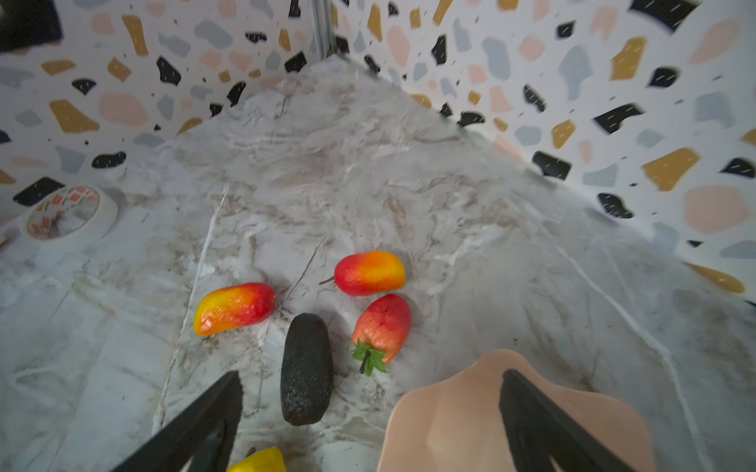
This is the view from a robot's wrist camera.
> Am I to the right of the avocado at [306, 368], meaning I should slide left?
yes
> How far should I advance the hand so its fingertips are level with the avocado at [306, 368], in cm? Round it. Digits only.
10
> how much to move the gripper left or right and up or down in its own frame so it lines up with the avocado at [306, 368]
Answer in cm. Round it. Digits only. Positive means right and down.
[-6, 12]
